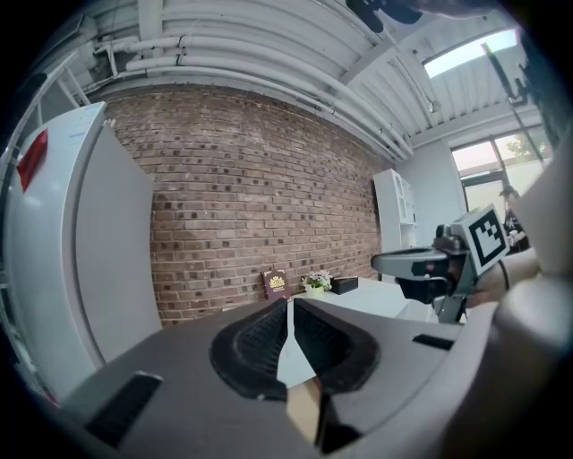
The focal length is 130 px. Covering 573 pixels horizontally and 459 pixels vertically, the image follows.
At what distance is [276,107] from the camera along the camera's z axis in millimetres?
1037

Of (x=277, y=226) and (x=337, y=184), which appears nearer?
(x=277, y=226)

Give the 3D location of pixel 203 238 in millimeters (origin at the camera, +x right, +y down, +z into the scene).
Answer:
(-500, 54, 721)

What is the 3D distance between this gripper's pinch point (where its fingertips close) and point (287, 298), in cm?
78.7

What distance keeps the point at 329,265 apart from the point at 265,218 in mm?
678

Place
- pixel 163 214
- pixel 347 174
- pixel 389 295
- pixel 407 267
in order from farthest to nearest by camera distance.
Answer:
pixel 347 174 → pixel 389 295 → pixel 163 214 → pixel 407 267

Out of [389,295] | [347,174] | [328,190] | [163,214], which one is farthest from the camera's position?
[347,174]

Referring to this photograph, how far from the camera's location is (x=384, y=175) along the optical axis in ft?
4.566

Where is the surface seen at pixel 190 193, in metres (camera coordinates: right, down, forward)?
(-0.596, -0.223, 0.701)

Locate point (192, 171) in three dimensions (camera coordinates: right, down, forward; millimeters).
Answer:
(-609, -368, 709)

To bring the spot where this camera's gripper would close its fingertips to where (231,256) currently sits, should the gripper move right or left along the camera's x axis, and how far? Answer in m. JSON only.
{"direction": "left", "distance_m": 0.358}

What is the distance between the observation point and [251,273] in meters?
0.830

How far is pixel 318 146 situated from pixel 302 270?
117.8cm

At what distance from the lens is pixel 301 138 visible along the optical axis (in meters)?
1.121

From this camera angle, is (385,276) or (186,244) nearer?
(186,244)

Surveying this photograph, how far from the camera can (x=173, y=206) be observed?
0.650 metres

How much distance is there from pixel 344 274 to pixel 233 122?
5.367ft

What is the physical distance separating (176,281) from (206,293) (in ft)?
0.618

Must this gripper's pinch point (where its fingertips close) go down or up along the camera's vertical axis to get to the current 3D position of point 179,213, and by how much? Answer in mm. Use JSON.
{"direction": "up", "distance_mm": 148}

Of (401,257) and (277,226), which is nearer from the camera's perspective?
(401,257)

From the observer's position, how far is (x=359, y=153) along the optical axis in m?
1.557

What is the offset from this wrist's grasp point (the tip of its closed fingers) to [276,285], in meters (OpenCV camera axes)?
(-0.084, 0.297, 0.699)

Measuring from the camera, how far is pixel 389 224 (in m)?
1.374

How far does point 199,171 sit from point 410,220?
7.917 ft

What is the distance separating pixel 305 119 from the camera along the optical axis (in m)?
1.183

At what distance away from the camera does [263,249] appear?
88.3 cm

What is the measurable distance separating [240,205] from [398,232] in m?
1.621
